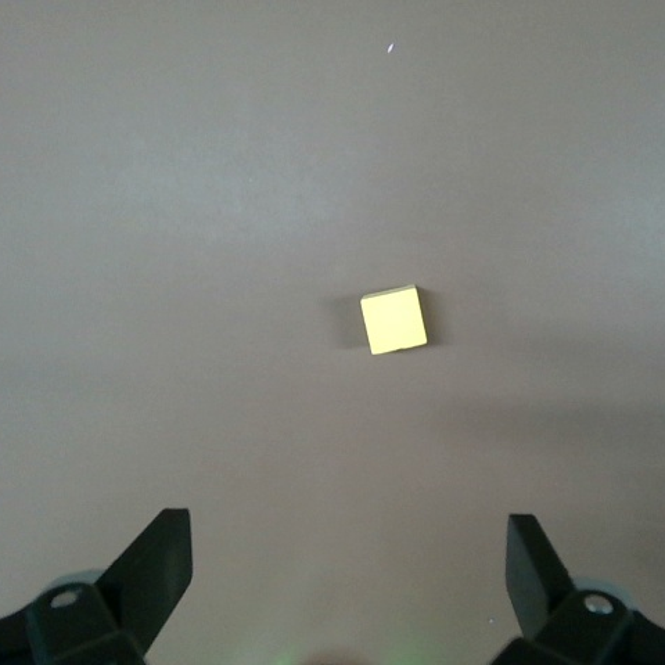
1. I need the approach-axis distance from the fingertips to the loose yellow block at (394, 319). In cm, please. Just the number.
39.8
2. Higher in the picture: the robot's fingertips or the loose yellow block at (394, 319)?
the loose yellow block at (394, 319)
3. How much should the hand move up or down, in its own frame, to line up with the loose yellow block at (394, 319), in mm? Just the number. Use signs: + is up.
47
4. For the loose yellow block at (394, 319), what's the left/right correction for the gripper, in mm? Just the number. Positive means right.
20
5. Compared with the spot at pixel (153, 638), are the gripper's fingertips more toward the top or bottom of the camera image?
top
